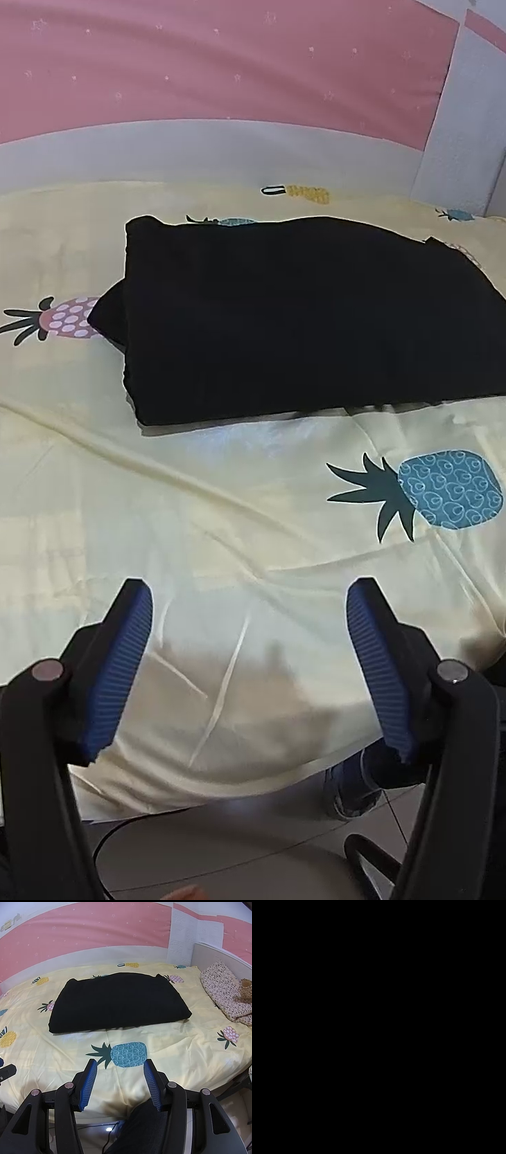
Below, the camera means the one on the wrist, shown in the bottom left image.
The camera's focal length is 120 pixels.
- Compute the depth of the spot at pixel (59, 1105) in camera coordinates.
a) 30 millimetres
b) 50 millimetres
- b) 50 millimetres
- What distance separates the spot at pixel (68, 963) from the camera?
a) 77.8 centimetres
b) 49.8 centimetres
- a) 77.8 centimetres
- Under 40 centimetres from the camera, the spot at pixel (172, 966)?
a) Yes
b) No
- b) No
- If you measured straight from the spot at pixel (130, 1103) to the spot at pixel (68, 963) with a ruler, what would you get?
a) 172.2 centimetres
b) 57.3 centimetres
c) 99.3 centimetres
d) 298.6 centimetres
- c) 99.3 centimetres
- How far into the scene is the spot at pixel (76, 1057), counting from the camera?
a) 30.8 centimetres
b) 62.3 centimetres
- a) 30.8 centimetres
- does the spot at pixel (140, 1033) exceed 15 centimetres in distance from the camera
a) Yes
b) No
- a) Yes
